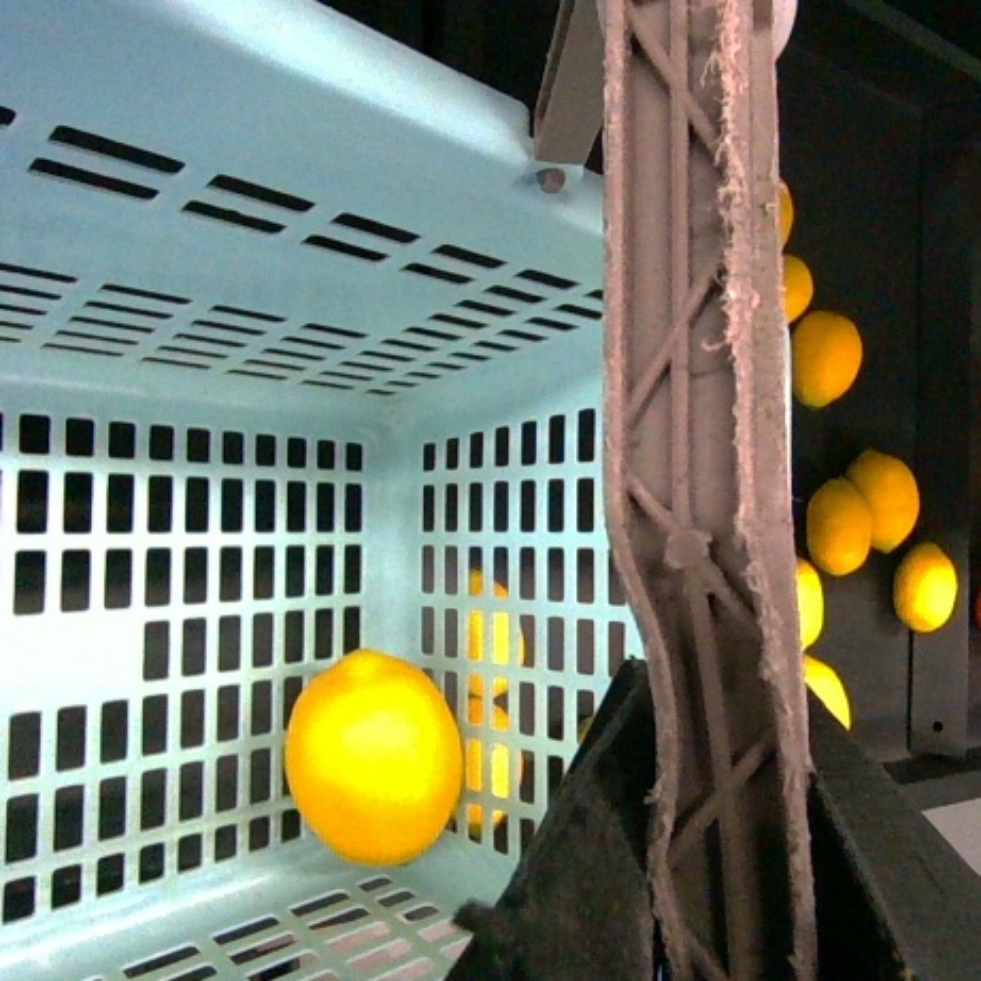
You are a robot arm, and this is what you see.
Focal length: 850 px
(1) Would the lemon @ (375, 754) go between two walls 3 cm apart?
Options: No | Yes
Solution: No
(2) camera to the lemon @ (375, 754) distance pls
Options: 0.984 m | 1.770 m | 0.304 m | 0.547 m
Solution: 0.304 m
